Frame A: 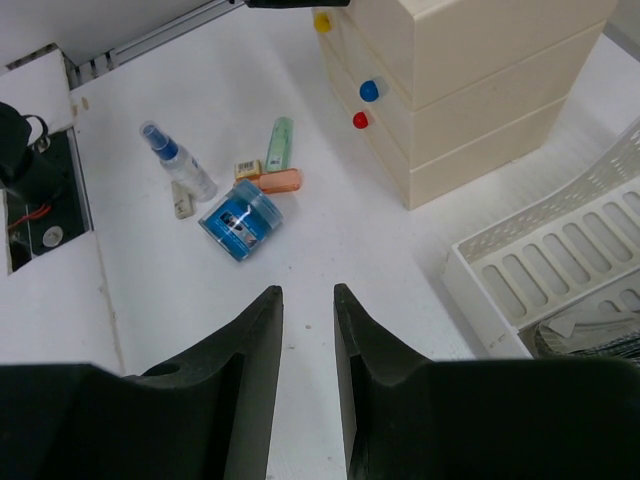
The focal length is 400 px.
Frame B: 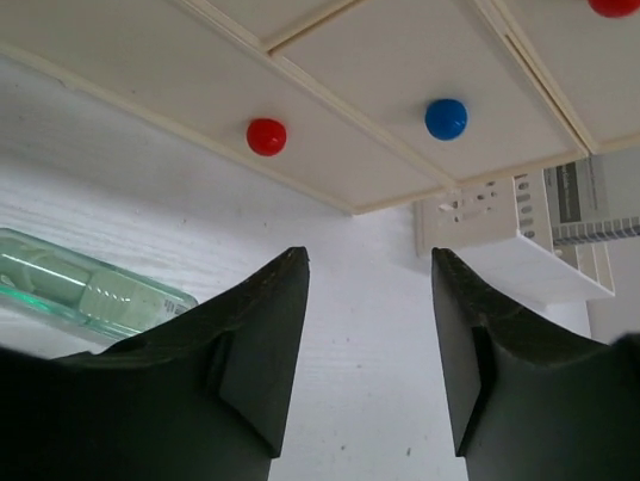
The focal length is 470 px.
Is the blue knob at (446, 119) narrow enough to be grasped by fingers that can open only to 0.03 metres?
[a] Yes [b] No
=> a
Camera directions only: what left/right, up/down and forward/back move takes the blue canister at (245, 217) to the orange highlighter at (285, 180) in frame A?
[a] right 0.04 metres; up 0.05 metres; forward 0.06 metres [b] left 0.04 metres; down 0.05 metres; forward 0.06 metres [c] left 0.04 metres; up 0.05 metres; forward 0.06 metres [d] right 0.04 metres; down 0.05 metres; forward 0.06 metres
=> a
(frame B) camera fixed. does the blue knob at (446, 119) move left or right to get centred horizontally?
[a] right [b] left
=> b
